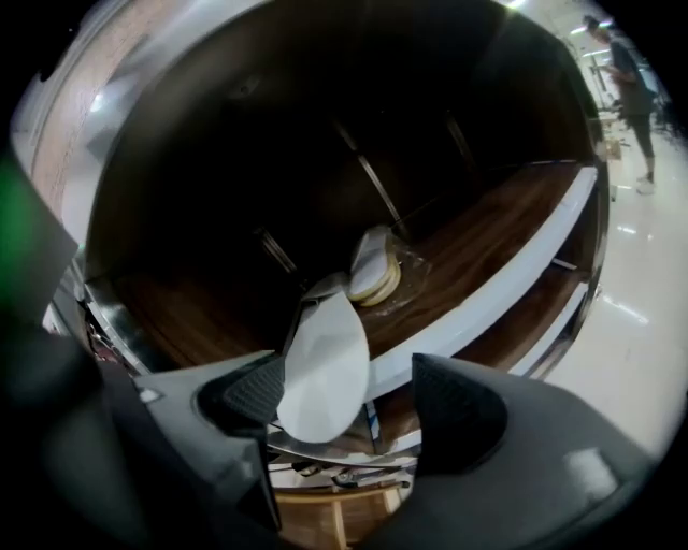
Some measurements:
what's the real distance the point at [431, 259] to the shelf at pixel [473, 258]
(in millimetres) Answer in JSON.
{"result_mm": 57}
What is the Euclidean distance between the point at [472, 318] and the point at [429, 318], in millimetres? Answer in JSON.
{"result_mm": 39}
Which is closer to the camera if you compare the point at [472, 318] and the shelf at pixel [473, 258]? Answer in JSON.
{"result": "point at [472, 318]"}
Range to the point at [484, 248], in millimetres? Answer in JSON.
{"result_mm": 159}
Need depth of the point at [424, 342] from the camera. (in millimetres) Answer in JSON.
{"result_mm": 125}
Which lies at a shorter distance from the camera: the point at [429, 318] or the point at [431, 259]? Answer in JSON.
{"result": "point at [429, 318]"}
